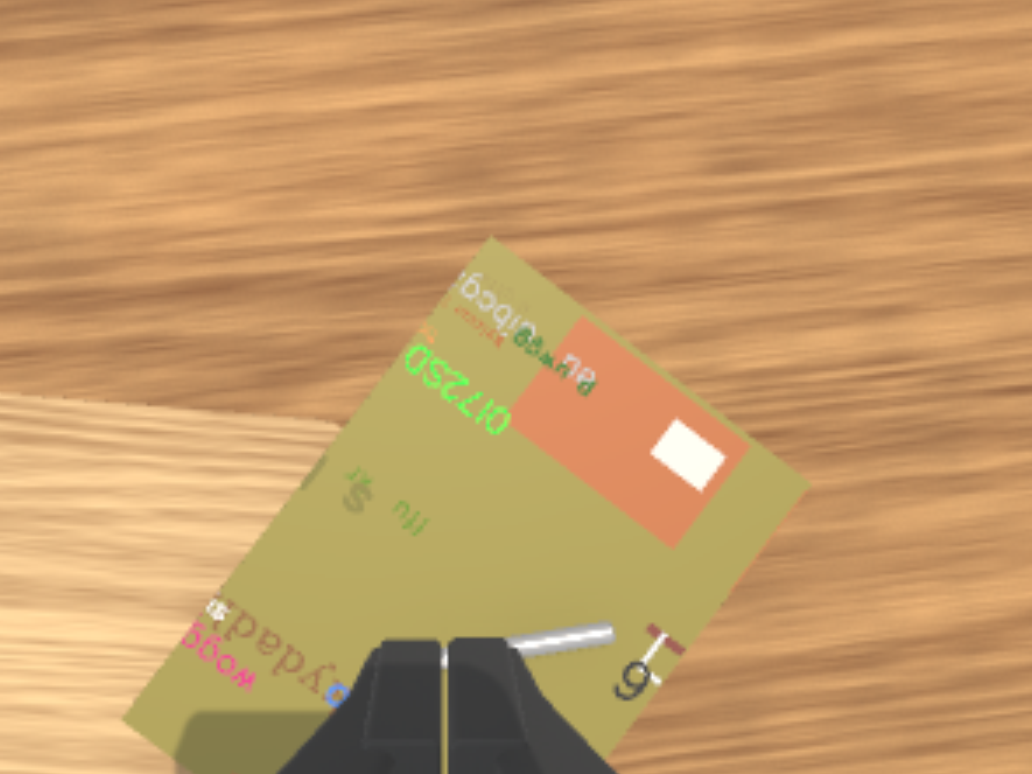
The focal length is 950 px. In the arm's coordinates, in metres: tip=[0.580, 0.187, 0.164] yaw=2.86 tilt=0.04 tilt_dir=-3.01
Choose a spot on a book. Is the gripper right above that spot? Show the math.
Book: at (481, 534)
Where the gripper would land: (424, 530)
Gap right in the picture ≈ 0.016 m
Gap up in the picture ≈ -0.001 m
Picture right, in the arm's axes = (cos(yaw), sin(yaw)) = (cos(2.86), sin(2.86)) = (-0.961, 0.278)
Picture up, in the arm's axes = (-sin(yaw), cos(yaw)) = (-0.278, -0.961)
Move = gap right × picture right + gap up × picture up = 0.016 × (-0.961, 0.278) + (-0.001) × (-0.278, -0.961) = (-0.015, 0.005) m
New position = tip + move = (0.580, 0.187) + (-0.015, 0.005) = (0.565, 0.192) m
Distance to move = √((-0.015)² + 0.005²) = 0.016 m
Lined up (within 0.02 m)? 0.016 < 0.02, so yes
